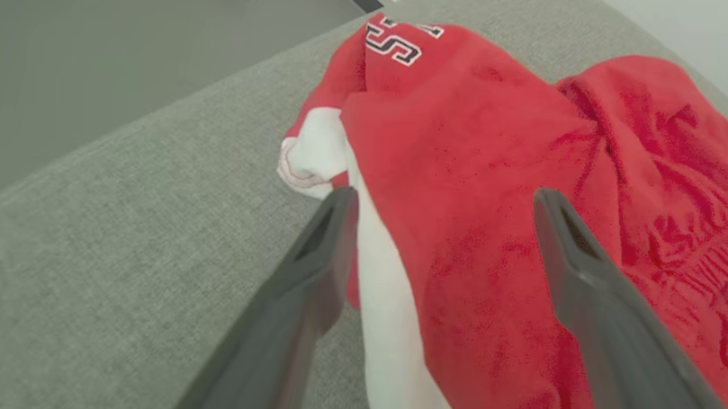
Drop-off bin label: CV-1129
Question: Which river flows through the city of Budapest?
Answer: The Danube

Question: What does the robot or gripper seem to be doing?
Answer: It seems to be getting ready to pick up or handle the fabric.

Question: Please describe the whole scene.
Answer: A bunched-up red cloth item with white parts and some white lettering with dark outlines lies on a grey woven surface. More soft red fabric is visible along the right side. Two dark gripper fingers reach in from the bottom of the view.

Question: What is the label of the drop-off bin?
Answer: CV-1129

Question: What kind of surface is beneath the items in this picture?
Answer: A grey fabric surface

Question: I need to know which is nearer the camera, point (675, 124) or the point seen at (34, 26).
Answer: Point (675, 124)

